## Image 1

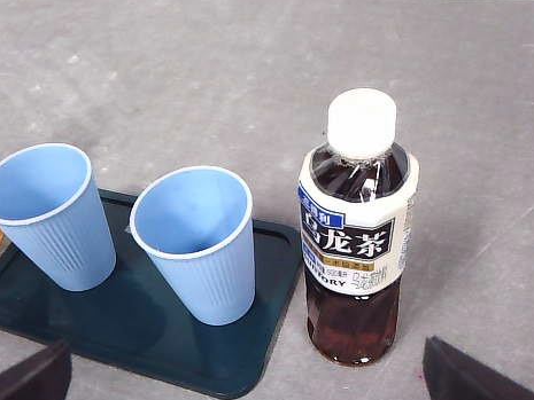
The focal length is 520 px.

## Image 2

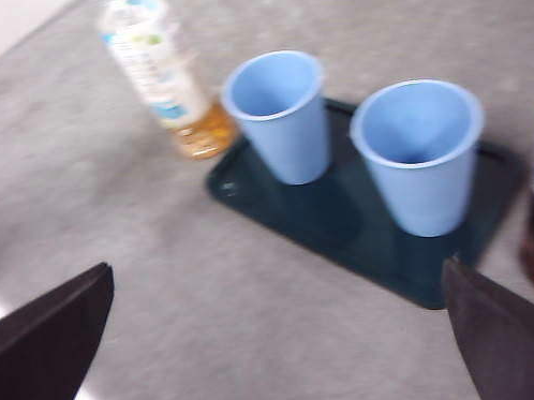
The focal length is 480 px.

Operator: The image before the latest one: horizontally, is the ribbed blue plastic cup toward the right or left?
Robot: left
